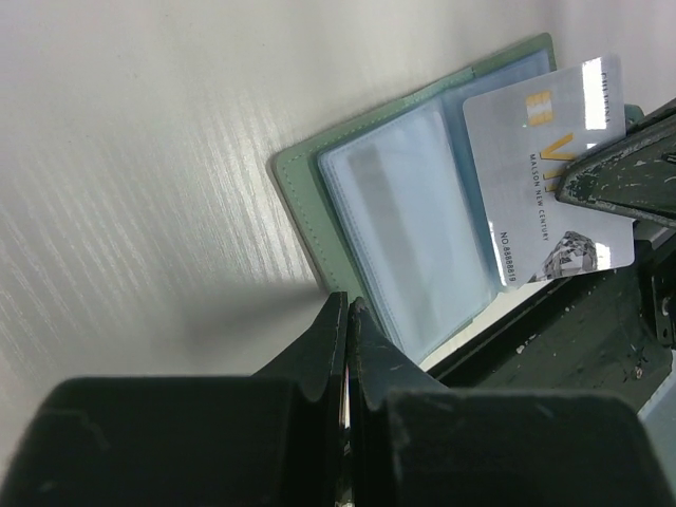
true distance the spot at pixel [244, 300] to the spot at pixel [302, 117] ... 65 millimetres
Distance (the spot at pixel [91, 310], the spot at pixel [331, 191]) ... 82 millimetres
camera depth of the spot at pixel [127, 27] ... 112 millimetres
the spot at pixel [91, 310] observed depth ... 115 millimetres
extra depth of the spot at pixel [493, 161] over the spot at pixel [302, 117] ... 24 millimetres
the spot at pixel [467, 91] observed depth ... 170 millimetres
